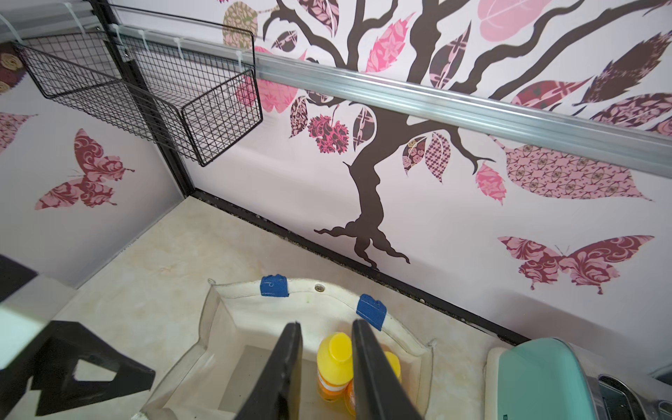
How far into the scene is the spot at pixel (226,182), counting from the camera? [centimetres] Maybe 69.5 centimetres.
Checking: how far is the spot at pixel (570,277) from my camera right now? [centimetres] The camera is 43.3 centimetres from the spot at pixel (570,277).
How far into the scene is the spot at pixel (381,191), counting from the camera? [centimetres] The spot at pixel (381,191) sits about 49.0 centimetres away.
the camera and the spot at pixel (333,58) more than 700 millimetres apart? Nope.
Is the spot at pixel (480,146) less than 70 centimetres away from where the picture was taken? Yep.
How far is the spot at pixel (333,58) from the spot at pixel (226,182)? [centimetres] My estimate is 47.8 centimetres.
